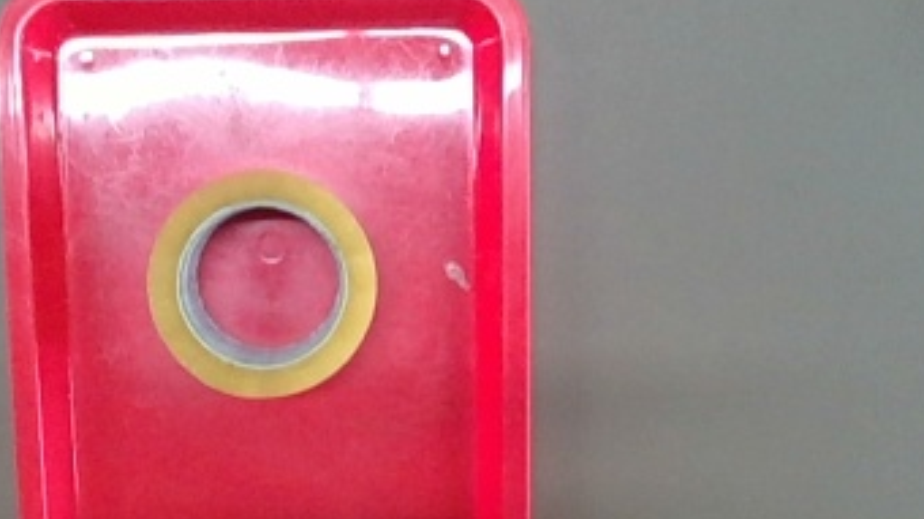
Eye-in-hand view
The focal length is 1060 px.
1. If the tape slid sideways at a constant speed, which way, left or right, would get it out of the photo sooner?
left
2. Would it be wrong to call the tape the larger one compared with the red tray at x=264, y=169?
yes
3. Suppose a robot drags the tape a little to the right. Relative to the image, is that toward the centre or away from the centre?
toward the centre
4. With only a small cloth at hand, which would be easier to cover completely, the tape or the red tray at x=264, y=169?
the tape
